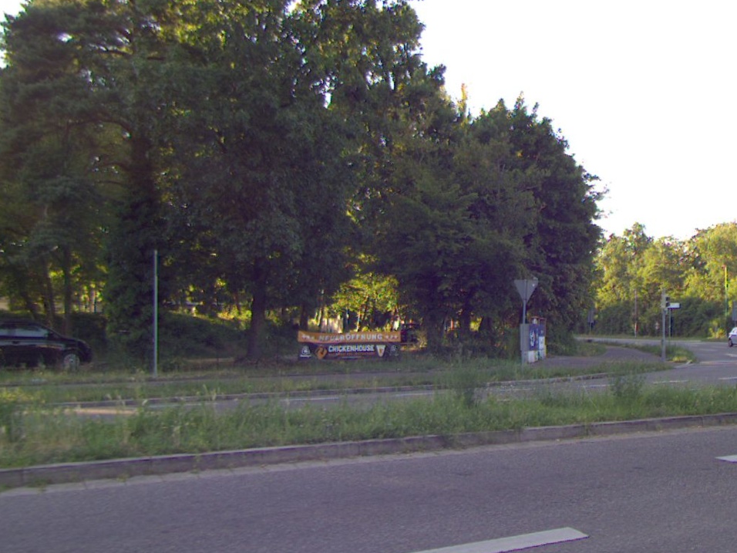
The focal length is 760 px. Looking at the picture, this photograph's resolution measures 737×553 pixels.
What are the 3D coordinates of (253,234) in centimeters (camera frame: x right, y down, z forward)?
(-306, -110, 2133)

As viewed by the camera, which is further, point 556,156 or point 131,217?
point 556,156

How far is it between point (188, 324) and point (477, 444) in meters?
31.2

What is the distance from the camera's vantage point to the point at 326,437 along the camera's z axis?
7.85 meters

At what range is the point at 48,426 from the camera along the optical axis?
25.0 ft

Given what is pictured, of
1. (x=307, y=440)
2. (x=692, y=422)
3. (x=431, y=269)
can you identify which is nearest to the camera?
(x=307, y=440)

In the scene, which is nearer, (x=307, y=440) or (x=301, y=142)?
(x=307, y=440)

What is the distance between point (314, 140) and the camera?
2249 centimetres

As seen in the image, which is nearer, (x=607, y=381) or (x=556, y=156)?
(x=607, y=381)

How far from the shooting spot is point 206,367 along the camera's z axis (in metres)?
22.3

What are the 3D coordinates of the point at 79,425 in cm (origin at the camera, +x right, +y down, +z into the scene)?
(-284, 143, 794)

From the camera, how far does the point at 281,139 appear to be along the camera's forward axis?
20.7 metres

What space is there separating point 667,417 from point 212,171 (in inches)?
574

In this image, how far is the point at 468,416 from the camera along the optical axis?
28.7 feet

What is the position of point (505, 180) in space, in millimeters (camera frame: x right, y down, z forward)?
(6257, -4169, 34211)

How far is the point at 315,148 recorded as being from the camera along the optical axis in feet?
72.8

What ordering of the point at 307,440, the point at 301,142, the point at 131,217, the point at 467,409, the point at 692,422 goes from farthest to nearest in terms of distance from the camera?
the point at 131,217, the point at 301,142, the point at 692,422, the point at 467,409, the point at 307,440

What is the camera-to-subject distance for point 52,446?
7.23 meters

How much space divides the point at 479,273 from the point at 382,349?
480 cm

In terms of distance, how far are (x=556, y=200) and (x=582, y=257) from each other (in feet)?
19.6

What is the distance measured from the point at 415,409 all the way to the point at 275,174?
46.8 ft

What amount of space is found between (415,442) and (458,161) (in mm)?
25228

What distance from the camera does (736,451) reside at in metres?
7.49
